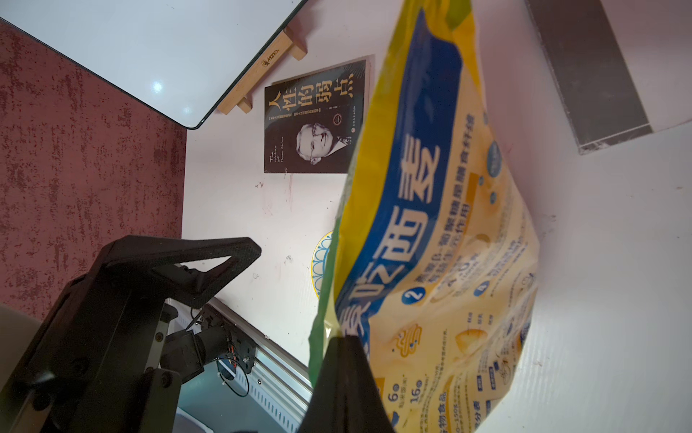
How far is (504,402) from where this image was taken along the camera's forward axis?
0.909ft

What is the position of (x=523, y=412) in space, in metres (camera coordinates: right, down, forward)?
(0.200, 0.206, 0.267)

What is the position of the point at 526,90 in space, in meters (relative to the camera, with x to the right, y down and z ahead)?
(0.192, -0.118, 0.252)

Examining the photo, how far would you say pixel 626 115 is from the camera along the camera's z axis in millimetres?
208

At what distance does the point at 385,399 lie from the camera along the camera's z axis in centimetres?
11.5

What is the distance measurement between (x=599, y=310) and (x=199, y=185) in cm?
73.3

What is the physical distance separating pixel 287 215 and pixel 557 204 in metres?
0.377

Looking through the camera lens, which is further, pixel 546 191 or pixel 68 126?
pixel 68 126

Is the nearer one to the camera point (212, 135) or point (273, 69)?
point (273, 69)

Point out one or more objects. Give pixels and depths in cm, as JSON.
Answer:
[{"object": "dark portrait book", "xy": [314, 119], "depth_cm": 38.7}]

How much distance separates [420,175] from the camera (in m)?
0.084

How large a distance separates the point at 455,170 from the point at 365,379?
75mm

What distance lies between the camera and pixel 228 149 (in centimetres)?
53.7

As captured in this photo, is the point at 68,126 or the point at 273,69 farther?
the point at 68,126

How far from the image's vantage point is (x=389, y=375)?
0.371 feet

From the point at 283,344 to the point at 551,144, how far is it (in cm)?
50.0

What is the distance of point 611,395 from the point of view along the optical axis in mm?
230

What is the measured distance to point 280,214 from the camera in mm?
459
